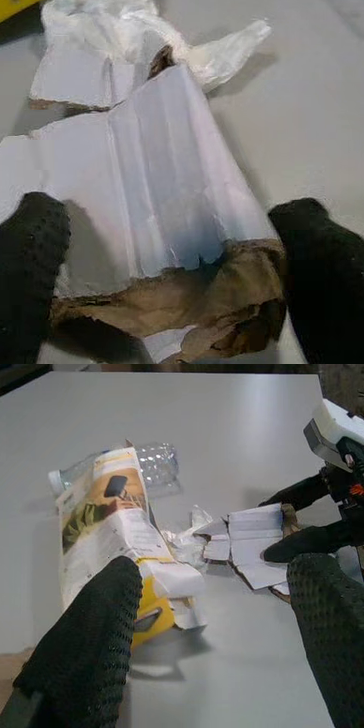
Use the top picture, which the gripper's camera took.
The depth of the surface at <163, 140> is 4.3 in.
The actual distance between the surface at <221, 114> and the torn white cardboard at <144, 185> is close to 1.6 in.
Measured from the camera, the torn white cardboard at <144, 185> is 4.2 in away.
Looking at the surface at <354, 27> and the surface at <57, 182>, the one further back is the surface at <354, 27>.
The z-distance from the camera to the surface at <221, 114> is 5.1 in.
